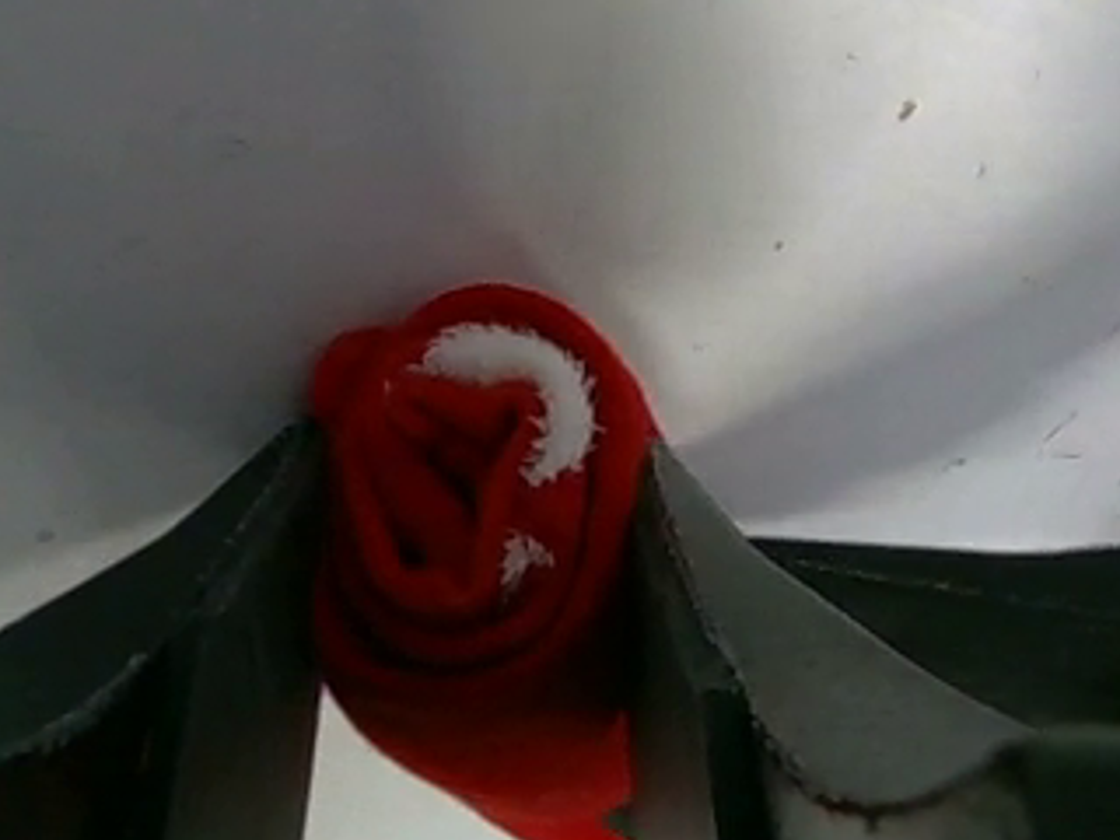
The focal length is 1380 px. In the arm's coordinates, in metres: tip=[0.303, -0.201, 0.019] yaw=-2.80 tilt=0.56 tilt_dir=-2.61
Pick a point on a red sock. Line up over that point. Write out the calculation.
Red sock: at (488, 421)
Going straight down, the gripper lands at: (479, 462)
Error right in the image ~ -0.002 m
Error up in the image ~ 0.015 m
Image right, in the arm's axes = (cos(yaw), sin(yaw)) = (cos(-2.80), sin(-2.80)) = (-0.942, -0.335)
Image up, in the arm's axes = (-sin(yaw), cos(yaw)) = (0.335, -0.942)
Move = error right * image right + error up * image up = -0.002 * (-0.942, -0.335) + 0.015 * (0.335, -0.942) = (0.007, -0.013) m
New position = tip + move = (0.303, -0.201) + (0.007, -0.013) = (0.310, -0.214) m
Distance to move = sqrt(0.007**2 + (-0.013)**2) = 0.015 m
Lined up to begin with (within 0.02 m)? 0.015 < 0.02, so yes
